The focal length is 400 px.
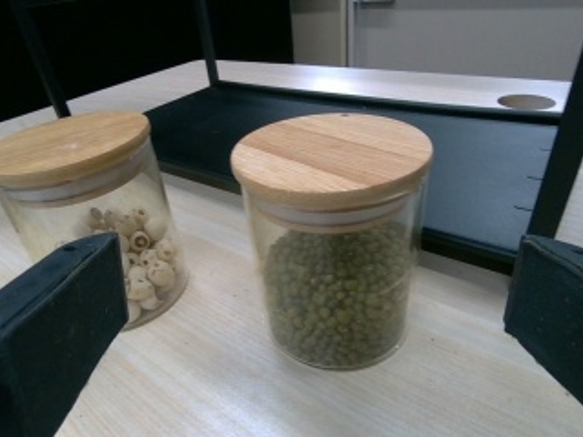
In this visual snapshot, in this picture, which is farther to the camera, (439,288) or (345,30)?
(345,30)

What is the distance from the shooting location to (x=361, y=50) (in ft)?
5.474

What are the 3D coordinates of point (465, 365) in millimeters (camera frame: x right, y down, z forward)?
(65, 55, 149)

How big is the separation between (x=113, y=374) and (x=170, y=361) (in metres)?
0.023

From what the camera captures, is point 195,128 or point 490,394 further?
point 195,128

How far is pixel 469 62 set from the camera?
1504 mm

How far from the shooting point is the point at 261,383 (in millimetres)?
150

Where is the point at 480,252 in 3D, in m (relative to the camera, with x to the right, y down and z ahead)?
(0.092, 0.017, 0.197)

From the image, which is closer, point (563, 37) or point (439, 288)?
point (439, 288)

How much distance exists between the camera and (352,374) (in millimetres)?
150

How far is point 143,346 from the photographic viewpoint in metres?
0.170

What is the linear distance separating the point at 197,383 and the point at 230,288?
0.053 m

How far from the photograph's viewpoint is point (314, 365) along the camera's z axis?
153 mm

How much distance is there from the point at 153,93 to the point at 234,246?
40.6 centimetres

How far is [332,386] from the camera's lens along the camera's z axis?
147 mm

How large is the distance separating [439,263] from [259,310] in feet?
0.302

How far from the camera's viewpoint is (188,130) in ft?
1.234
